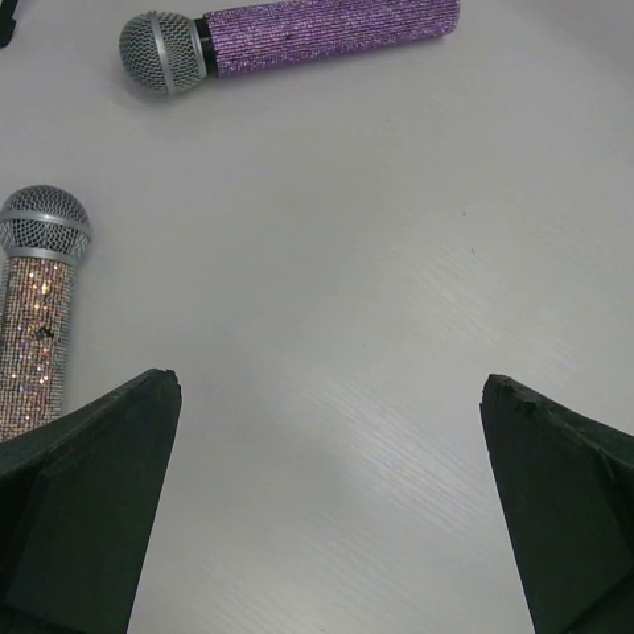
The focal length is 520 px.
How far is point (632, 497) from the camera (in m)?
0.07
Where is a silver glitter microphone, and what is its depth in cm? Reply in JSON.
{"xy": [41, 223], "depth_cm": 29.1}
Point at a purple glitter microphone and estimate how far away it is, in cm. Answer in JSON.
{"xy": [171, 52], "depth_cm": 32.7}
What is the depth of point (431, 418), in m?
0.34
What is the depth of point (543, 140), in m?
0.39
